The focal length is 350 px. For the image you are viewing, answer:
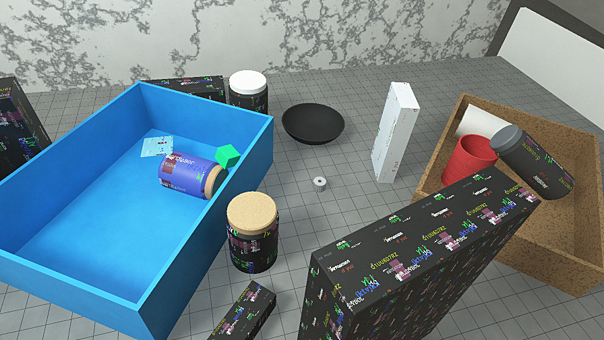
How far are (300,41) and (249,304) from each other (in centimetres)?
81.0

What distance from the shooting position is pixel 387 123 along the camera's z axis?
67.4 centimetres

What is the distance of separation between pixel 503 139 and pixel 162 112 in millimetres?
674

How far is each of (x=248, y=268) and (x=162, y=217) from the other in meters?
0.196

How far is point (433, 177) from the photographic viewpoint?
750 millimetres

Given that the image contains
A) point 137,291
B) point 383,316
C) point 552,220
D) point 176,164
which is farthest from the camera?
point 552,220

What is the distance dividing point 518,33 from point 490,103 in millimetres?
467

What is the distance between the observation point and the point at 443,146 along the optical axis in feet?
2.716

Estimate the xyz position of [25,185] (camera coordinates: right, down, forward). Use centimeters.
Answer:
(-42.6, 2.4, 54.1)

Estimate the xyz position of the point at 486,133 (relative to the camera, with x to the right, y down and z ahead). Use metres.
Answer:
(0.411, -0.082, 0.782)

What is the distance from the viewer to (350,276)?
242 millimetres

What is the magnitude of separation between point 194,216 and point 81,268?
0.185 m

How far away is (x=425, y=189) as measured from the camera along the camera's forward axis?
2.370 ft

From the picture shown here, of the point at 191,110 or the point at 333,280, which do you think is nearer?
the point at 333,280

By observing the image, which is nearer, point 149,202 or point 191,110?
point 149,202

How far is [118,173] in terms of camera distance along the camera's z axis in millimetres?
693

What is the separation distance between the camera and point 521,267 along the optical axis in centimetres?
59.5

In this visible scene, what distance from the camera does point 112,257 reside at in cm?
56.3

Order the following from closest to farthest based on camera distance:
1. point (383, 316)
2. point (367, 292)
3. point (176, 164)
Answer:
1. point (367, 292)
2. point (383, 316)
3. point (176, 164)

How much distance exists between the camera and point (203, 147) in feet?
2.510

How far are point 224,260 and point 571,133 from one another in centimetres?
80.5

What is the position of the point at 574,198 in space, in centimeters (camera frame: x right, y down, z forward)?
(56.8, 6.0, 73.1)
